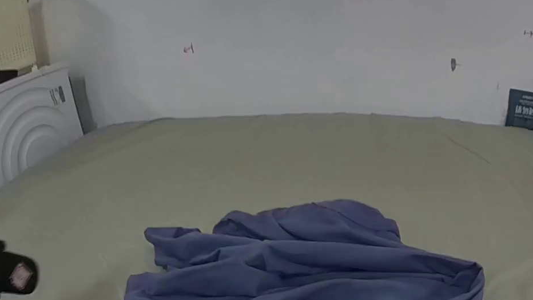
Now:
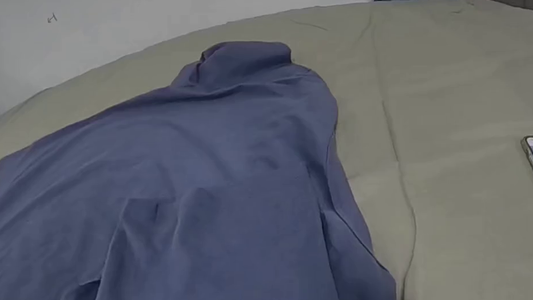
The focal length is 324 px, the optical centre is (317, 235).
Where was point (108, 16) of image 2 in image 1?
[249, 66]
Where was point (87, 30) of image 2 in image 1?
[223, 73]
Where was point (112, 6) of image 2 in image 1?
[255, 58]
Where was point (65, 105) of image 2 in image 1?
[206, 153]
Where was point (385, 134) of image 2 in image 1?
out of view
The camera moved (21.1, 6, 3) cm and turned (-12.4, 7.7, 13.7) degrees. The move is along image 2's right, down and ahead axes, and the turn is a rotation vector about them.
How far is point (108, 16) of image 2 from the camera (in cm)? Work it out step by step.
In image 1: (249, 66)
Lens distortion: too large to triangulate
Depth by eye ≈ 83.1 cm
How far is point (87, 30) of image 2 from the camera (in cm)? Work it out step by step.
In image 1: (223, 73)
Lens distortion: too large to triangulate
Depth by eye ≈ 84.5 cm
